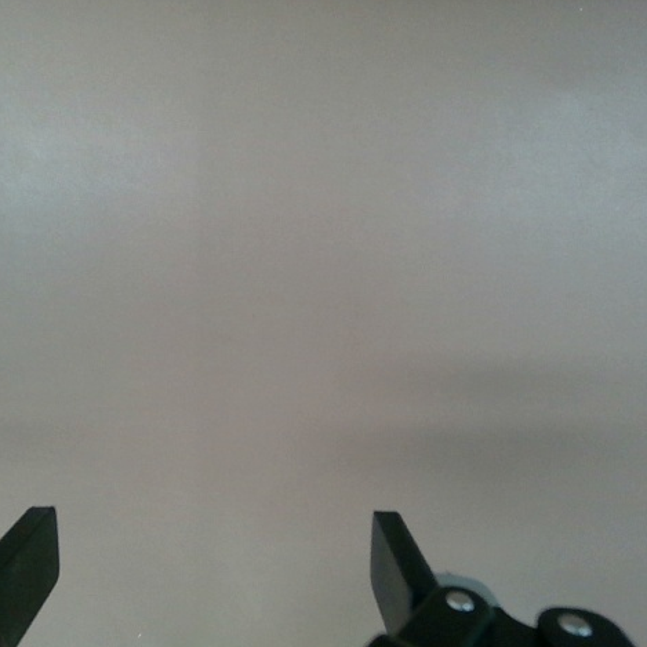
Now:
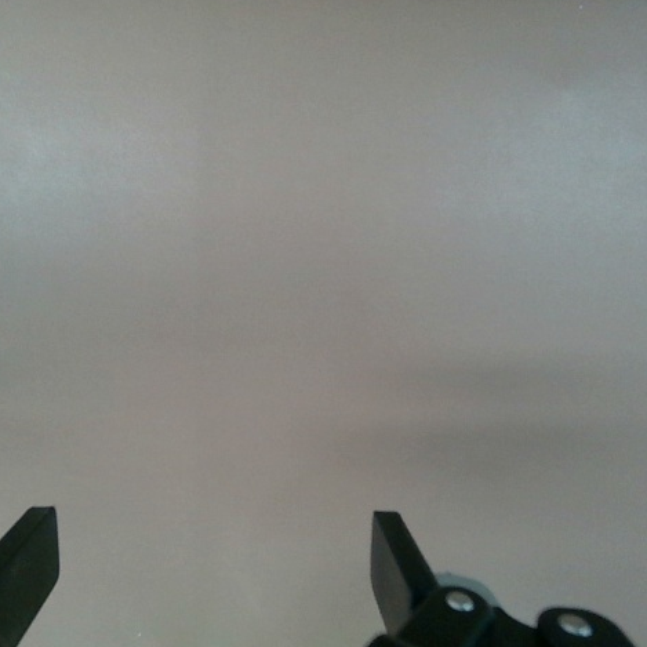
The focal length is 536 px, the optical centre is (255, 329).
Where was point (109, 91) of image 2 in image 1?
[111, 92]
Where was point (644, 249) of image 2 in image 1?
[644, 250]
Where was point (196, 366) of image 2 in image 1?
[197, 366]
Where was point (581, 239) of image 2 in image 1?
[581, 240]
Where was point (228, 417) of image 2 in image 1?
[229, 417]
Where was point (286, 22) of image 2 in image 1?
[287, 24]
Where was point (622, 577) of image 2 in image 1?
[622, 577]
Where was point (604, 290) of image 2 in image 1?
[604, 291]
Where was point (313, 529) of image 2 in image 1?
[314, 529]
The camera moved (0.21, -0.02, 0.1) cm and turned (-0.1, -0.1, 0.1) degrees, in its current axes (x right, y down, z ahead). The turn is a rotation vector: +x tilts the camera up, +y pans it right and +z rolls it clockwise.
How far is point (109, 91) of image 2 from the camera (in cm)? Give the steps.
Same point in image 1: (111, 92)
Lens distortion: small
With the camera's turn undone = (111, 92) rotated by (0.1, 0.1, -0.1) degrees = (111, 91)
Disparity in x = 111 - 109 = 2 px, too small to triangulate
Estimated depth ~ 52.8 cm
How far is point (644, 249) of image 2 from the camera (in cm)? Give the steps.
Same point in image 1: (644, 250)
Lens distortion: small
With the camera's turn undone = (644, 250) rotated by (0.1, 0.1, -0.1) degrees = (645, 248)
Disparity in x = 645 - 644 = 1 px, too small to triangulate
Estimated depth ~ 53.5 cm
